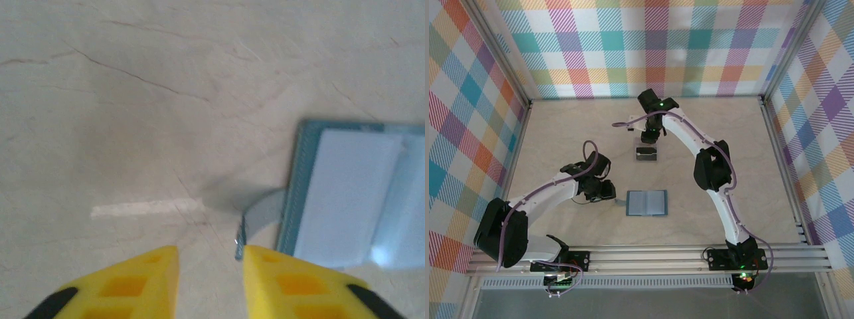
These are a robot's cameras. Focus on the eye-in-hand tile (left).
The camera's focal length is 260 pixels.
> Going 20 cm along the direction the fingers point: short of the open wallet at column 351, row 192 still?
nope
> By how much, and which way, is the open wallet at column 351, row 192 off to the side of the gripper (centimeters)? Round it.
9 right
